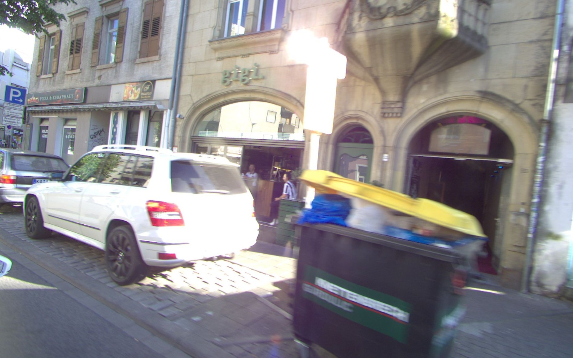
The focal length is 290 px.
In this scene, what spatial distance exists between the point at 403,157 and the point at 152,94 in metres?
8.50

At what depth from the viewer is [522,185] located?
5.35 m

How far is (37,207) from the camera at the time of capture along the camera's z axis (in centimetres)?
487

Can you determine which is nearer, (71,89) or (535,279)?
(535,279)

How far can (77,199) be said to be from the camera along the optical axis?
415 centimetres

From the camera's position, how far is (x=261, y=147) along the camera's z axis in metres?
8.46

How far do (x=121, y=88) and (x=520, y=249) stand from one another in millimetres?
13116

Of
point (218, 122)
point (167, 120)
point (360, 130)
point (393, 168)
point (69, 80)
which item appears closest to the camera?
point (393, 168)

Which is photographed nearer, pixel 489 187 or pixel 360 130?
pixel 360 130

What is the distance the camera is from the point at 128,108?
425 inches

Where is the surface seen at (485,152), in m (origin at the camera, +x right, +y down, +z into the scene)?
(4.14, -0.69, 6.17)

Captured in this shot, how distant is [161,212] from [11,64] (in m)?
33.3

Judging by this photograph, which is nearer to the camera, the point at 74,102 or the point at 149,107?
the point at 149,107

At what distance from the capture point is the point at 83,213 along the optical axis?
4.06 metres

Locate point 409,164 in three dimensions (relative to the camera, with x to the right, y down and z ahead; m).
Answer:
(2.89, -0.52, 7.00)

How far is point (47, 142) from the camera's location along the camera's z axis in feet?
47.8

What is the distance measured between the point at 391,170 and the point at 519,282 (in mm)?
2938

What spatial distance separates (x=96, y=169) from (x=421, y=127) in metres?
6.05

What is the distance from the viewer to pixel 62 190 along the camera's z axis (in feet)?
14.7

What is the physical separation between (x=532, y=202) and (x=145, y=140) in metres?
11.4

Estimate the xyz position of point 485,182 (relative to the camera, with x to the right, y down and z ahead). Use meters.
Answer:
(8.96, -0.19, 13.38)

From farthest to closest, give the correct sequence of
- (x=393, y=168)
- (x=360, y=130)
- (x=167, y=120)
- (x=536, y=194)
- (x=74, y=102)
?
(x=74, y=102)
(x=167, y=120)
(x=360, y=130)
(x=393, y=168)
(x=536, y=194)

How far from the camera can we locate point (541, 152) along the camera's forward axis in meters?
5.05
